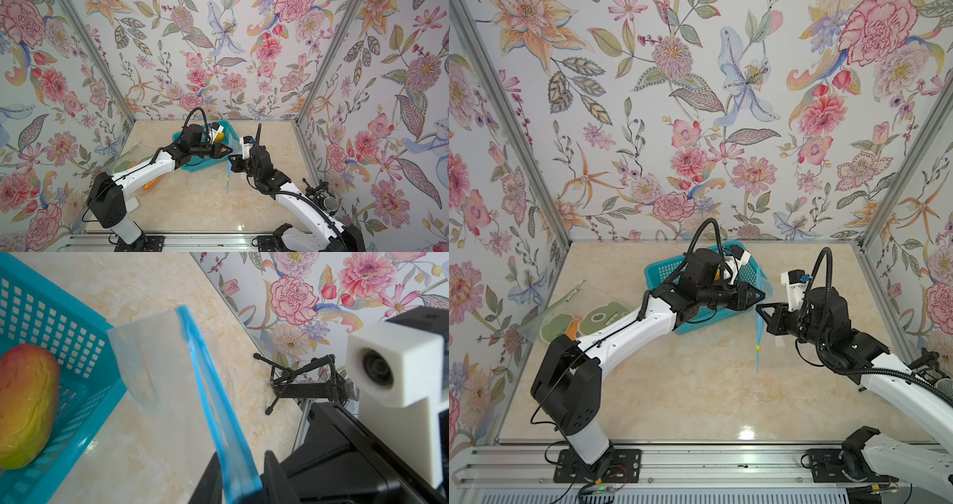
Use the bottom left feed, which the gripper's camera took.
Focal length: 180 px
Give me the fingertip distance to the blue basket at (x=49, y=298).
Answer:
9.7 in.
